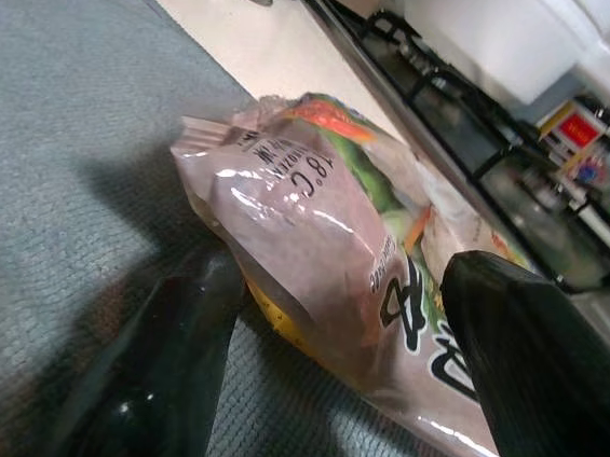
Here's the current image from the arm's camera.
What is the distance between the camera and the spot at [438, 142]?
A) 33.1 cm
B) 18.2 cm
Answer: A
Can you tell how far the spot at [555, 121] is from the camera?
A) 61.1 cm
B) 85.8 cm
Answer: A
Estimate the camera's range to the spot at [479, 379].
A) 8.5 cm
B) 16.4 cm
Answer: A
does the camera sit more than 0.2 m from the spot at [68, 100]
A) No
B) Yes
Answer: A
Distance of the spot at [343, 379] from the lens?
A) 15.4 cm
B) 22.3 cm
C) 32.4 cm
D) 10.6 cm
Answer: D
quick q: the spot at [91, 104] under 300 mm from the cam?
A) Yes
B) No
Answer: A
